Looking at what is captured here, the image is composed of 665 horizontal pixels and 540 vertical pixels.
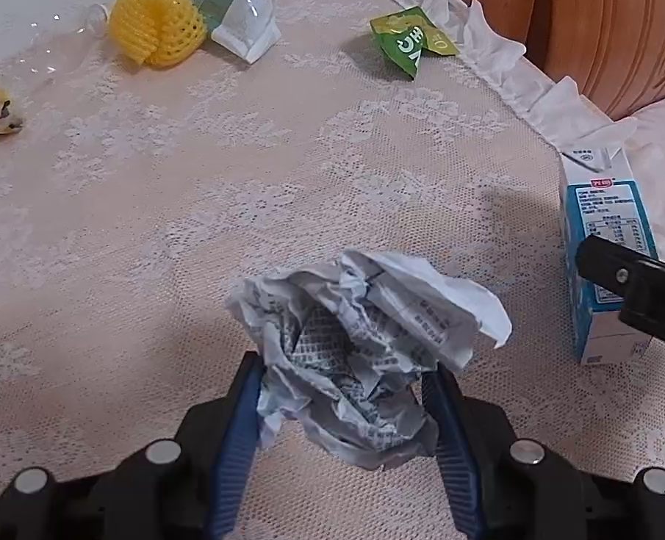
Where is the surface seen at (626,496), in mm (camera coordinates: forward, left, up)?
(63, -54, -43)

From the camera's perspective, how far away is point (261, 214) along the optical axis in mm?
253

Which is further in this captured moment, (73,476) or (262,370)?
(73,476)

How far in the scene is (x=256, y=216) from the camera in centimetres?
25.2

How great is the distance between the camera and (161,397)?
0.193 meters

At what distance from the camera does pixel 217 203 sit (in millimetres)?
254

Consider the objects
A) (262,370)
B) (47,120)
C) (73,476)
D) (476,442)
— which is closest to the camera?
(476,442)

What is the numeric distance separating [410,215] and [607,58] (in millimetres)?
609

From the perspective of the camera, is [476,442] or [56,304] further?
[56,304]

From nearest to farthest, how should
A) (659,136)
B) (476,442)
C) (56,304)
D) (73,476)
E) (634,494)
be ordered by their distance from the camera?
1. (634,494)
2. (476,442)
3. (73,476)
4. (56,304)
5. (659,136)

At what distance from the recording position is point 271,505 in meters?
0.174

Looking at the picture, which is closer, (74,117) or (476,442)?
(476,442)

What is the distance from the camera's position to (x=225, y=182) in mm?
263

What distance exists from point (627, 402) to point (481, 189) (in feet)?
0.532

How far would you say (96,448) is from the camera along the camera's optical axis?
0.578 feet

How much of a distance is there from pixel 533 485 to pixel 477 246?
0.203 metres

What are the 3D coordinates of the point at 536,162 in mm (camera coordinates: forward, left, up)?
(301, -149, 78)

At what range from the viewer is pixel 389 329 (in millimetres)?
116

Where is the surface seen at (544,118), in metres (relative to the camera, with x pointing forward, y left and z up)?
(0.326, -0.173, 0.123)

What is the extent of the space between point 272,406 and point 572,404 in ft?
0.570

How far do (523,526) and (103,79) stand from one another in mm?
376

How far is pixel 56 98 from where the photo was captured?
290 mm

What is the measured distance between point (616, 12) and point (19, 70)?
801 mm
